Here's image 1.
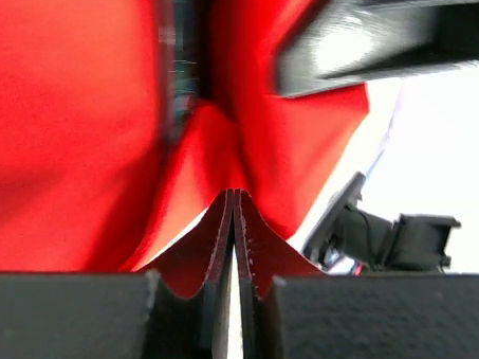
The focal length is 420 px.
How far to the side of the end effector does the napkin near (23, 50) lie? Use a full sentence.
For the fingers to line up with the napkin near (23, 50), the hand should shift 5 centimetres to the left.
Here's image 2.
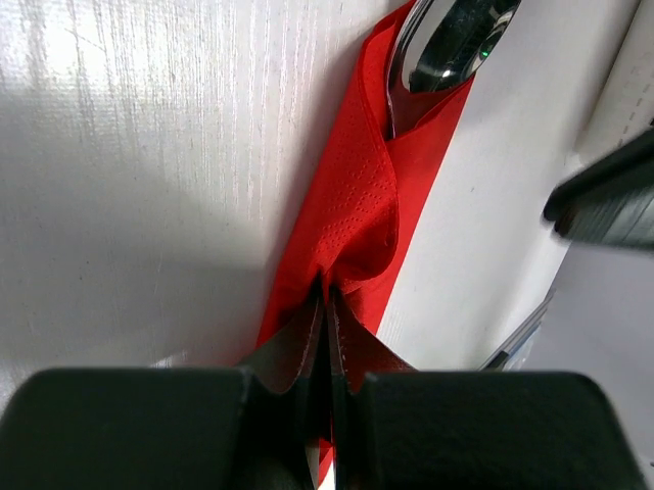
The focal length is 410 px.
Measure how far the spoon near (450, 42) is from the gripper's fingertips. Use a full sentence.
The distance from the fingertips to the spoon near (450, 42) is 10 centimetres.
